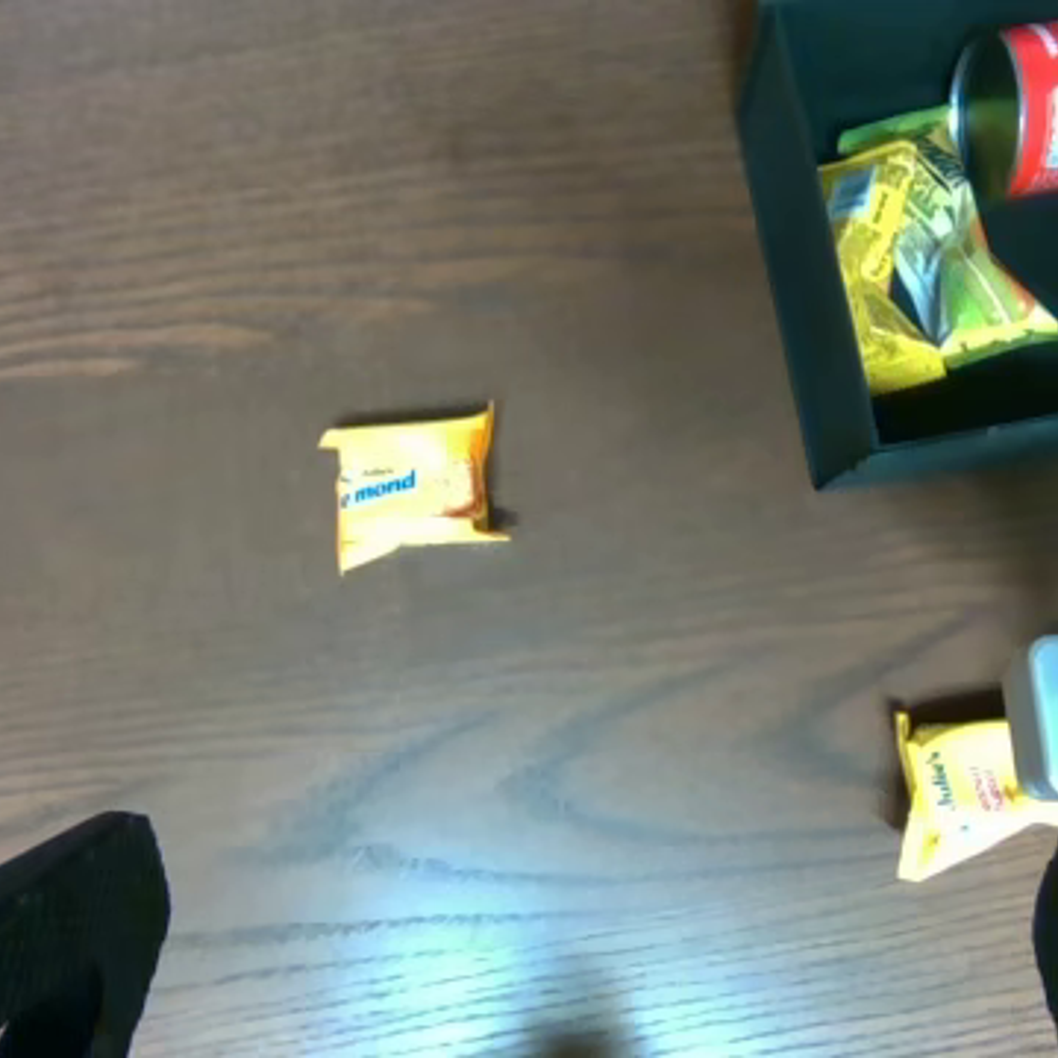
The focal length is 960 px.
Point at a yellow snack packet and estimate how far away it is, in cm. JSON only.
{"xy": [415, 501], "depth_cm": 39.1}
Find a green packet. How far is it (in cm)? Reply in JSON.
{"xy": [918, 263], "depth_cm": 40.2}
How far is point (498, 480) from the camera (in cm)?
41.8
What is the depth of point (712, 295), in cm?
42.8
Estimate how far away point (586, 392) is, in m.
0.423
